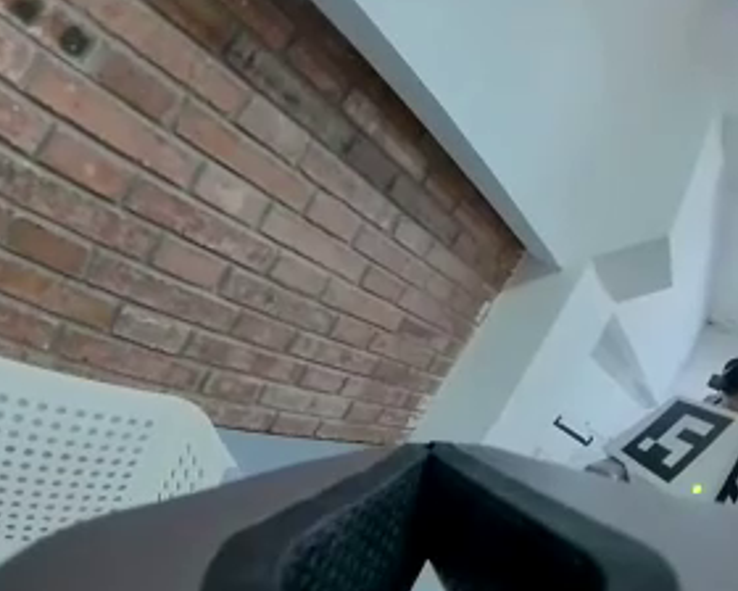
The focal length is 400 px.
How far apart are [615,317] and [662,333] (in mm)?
1301

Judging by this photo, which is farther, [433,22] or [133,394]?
[433,22]

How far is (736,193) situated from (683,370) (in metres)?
3.295

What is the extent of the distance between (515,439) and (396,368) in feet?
1.475

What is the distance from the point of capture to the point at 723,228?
2586 millimetres

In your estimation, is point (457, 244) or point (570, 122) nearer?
point (570, 122)

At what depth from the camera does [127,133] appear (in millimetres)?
445

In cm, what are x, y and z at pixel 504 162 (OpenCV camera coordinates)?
(24.0, -23.8, 65.6)

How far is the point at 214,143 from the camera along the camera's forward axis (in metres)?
0.512

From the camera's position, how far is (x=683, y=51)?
0.964 meters

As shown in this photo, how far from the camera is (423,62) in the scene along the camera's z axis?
479 mm

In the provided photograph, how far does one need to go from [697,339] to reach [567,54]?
18.591 ft

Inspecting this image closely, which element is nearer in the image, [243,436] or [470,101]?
[470,101]

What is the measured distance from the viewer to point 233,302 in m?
0.635

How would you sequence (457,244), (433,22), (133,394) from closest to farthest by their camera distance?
1. (133,394)
2. (433,22)
3. (457,244)

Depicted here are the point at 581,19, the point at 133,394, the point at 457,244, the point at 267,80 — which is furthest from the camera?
the point at 457,244

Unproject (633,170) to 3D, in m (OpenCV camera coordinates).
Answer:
(0.713, -0.332, 0.897)

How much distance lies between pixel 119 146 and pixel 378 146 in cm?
40.2

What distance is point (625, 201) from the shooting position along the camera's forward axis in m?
0.894

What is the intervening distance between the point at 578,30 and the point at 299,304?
2.522 feet

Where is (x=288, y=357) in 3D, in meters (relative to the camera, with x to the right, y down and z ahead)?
(-0.151, 0.116, 0.747)

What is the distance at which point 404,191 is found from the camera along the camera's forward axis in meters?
0.739

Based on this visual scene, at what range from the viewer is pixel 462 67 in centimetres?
51.5
